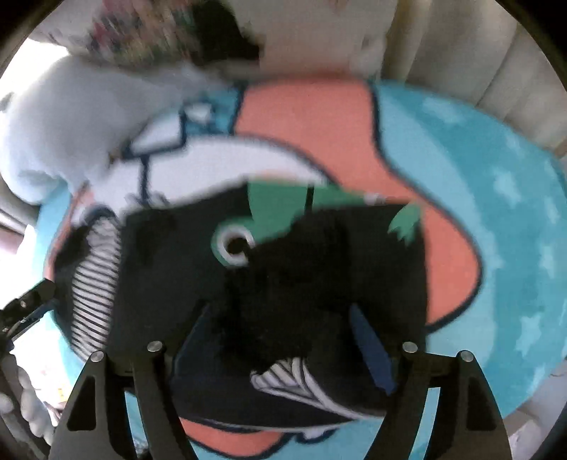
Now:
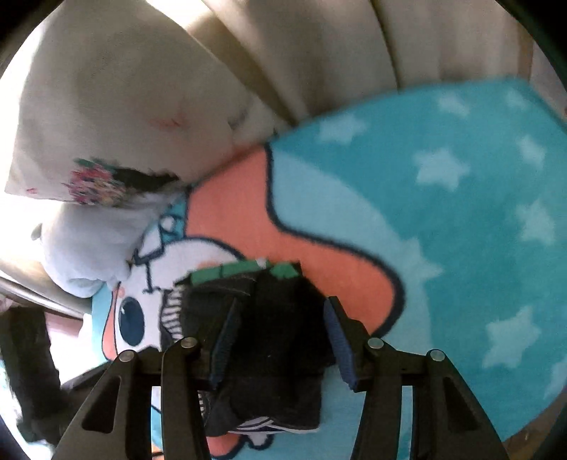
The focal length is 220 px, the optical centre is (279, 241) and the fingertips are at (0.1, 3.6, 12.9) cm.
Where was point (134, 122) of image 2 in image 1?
out of view
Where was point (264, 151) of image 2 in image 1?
[366, 87]
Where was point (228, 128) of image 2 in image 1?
[360, 42]
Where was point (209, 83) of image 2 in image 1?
out of view
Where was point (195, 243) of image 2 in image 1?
[255, 146]
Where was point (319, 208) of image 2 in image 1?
[429, 169]
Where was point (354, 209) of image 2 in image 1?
[457, 186]
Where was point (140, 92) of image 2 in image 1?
out of view
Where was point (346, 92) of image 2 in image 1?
[446, 84]
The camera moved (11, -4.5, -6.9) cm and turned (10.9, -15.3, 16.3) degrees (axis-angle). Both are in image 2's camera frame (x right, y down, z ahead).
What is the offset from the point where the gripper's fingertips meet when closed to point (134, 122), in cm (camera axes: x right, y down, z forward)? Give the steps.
Same point in image 1: out of view, so can't triangulate
Depth ≈ 13.6 cm
Right of the camera ≈ -12.4 cm
Down from the camera ≈ -10.2 cm
From the fingertips = (right, down, depth) − fingertips = (-12.4, -10.2, 13.6) − (0.1, 3.6, 12.9) = (-12.5, -13.8, 0.7) cm
Would closing now pinch that exact spot? no
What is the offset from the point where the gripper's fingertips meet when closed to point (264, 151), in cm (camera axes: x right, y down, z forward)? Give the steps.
Same point in image 1: (366, 87)
Lens distortion: too large to triangulate
Depth ≈ 24.8 cm
Right of the camera ≈ -1.9 cm
Down from the camera ≈ -10.8 cm
From the fingertips = (right, down, depth) − fingertips = (-1.9, -10.8, 24.8) − (0.1, 3.6, 12.9) = (-2.0, -14.4, 11.9) cm
Would closing now pinch that exact spot? no
